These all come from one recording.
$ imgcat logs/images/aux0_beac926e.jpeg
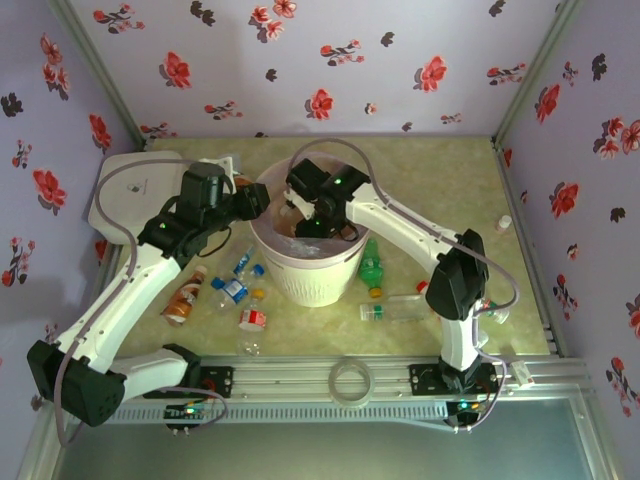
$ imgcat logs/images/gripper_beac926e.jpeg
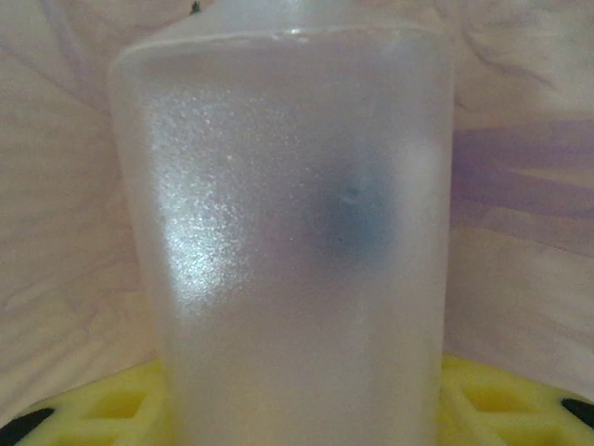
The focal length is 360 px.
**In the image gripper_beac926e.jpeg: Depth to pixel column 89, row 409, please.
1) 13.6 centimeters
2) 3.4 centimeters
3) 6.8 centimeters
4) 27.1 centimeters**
3

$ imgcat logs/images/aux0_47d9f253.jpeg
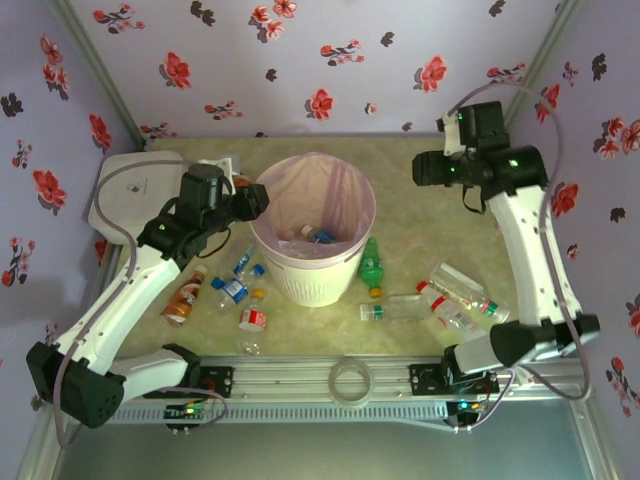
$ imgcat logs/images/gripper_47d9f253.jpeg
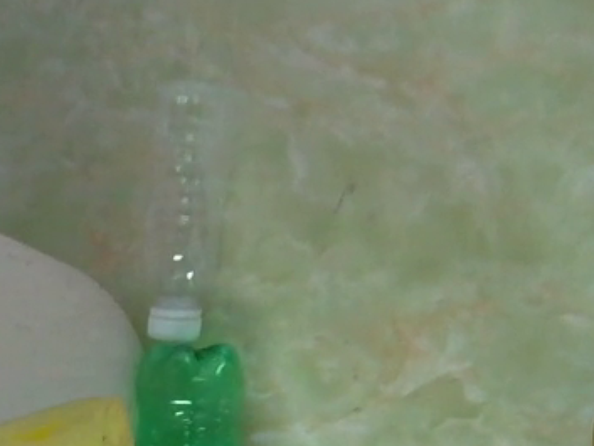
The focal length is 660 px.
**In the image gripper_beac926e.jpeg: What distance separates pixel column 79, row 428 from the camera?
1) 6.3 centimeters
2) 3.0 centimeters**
1

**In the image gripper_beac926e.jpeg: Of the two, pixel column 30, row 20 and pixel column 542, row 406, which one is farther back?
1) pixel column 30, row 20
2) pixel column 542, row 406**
1

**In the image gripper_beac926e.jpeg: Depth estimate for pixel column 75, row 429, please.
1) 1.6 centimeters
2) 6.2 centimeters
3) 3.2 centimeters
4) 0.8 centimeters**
2

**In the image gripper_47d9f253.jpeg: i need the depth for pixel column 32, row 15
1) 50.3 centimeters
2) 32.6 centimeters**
1

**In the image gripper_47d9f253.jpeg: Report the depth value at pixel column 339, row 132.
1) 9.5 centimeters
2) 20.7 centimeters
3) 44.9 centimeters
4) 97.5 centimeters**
3

